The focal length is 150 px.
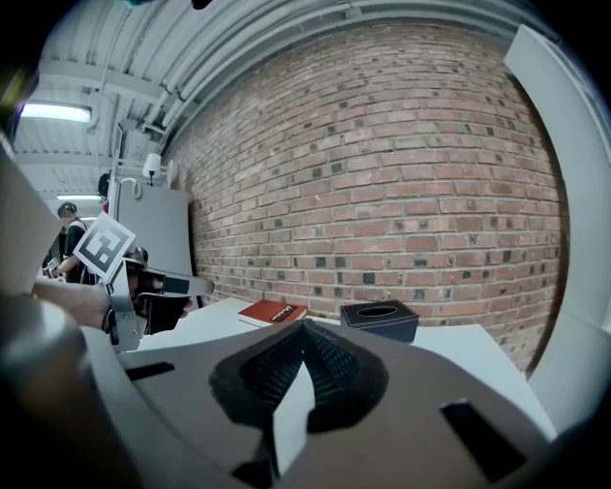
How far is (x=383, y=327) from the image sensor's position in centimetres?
31.9

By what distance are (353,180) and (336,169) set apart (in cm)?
7.9

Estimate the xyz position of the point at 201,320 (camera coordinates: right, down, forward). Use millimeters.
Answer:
(-461, 335, 527)

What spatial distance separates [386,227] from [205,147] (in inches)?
52.58

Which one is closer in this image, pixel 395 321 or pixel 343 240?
pixel 395 321

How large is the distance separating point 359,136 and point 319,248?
0.453 m

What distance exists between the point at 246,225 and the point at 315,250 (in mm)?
389

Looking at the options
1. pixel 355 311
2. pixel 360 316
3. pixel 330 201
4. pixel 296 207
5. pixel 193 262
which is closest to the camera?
pixel 360 316

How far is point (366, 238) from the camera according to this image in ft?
1.555

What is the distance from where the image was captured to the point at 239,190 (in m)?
0.722

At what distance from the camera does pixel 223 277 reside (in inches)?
32.72

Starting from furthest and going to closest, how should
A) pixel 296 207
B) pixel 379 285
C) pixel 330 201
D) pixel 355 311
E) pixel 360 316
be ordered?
pixel 296 207, pixel 330 201, pixel 379 285, pixel 355 311, pixel 360 316

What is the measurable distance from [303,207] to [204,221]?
0.768 meters

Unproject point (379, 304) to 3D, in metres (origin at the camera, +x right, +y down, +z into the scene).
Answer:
(0.232, 0.189, 0.413)

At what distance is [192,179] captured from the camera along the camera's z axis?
3.226 ft

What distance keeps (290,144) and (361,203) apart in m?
0.409

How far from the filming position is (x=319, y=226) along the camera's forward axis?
0.545 metres

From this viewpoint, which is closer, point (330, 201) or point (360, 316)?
point (360, 316)

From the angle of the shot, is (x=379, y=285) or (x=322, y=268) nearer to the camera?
(x=379, y=285)

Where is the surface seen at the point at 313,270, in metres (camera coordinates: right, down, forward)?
(0.030, 0.103, 0.568)

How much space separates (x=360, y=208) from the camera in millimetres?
475

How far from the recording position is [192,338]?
394mm

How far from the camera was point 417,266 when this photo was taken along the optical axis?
40.3 centimetres
